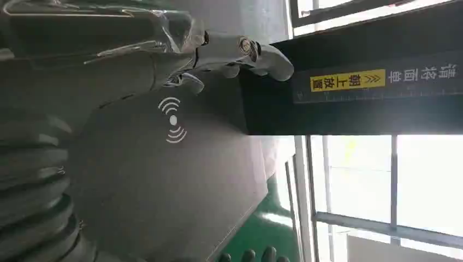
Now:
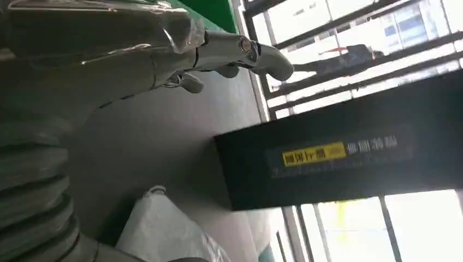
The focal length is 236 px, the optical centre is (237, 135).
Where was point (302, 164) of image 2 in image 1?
[331, 90]
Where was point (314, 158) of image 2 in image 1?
[346, 85]
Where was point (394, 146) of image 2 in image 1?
[450, 76]
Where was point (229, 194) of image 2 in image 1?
[244, 119]
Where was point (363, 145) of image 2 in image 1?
[410, 74]
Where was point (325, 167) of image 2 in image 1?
[357, 96]
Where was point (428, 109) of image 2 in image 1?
out of view
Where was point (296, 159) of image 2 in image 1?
[325, 84]
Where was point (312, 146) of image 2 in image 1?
[347, 72]
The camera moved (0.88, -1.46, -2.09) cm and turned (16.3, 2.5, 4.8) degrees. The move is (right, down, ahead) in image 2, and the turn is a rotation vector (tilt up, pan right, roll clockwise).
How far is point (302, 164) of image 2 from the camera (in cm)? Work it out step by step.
Match in image 1: (331, 90)
Lens distortion: small
Corrected for the turn = (331, 90) rotated by (-16.3, -2.5, -4.8) degrees = (317, 151)
Shift in x = 317 - 302 = 15 px
Pixels from centre = 317 - 237 = 80 px
Depth = (focal length * move right - pixels from centre * move ahead) / shift = (236 * 0.88 - 80 * (-2.09)) / 15 = (207.68 - (-167.2)) / 15 = 374.88 / 15 = 25.0 cm
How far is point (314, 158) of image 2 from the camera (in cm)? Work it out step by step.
Match in image 1: (346, 85)
Lens distortion: small
Corrected for the turn = (346, 85) rotated by (-16.3, -2.5, -4.8) degrees = (330, 145)
Shift in x = 330 - 314 = 16 px
Pixels from centre = 330 - 237 = 93 px
Depth = (focal length * move right - pixels from centre * move ahead) / shift = (236 * 0.88 - 93 * (-2.09)) / 16 = (207.68 - (-194.37)) / 16 = 402.05 / 16 = 25.1 cm
